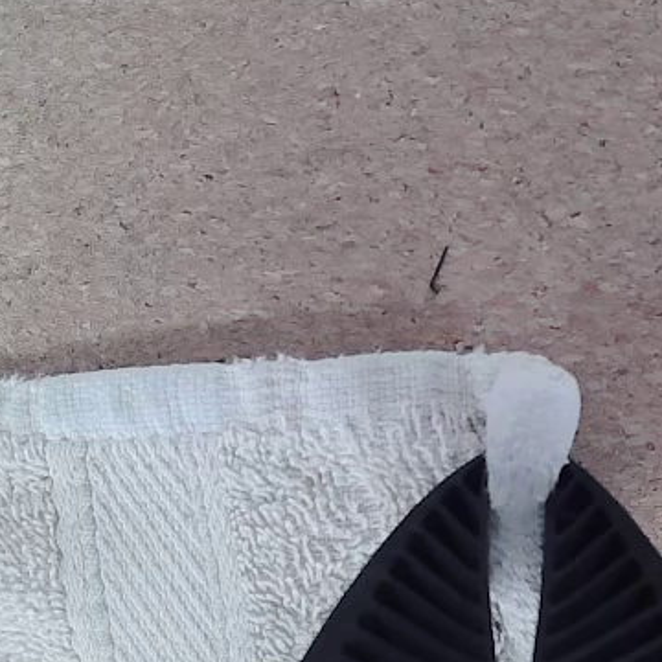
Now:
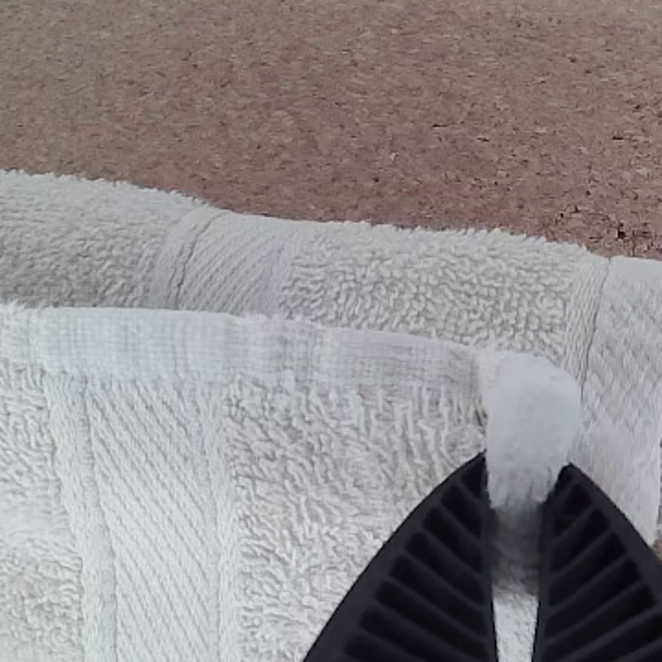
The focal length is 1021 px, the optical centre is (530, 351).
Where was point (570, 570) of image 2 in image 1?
on the gripper
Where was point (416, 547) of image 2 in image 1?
on the gripper
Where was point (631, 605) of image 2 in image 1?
on the gripper
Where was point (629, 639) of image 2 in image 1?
on the gripper
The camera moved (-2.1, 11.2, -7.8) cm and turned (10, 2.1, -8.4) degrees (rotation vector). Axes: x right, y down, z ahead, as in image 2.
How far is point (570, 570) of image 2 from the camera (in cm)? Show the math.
In image 1: it moves with the camera, so can't triangulate
Depth ≈ 12.2 cm
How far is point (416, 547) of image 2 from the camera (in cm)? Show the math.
In image 1: it moves with the camera, so can't triangulate
Depth ≈ 12.1 cm
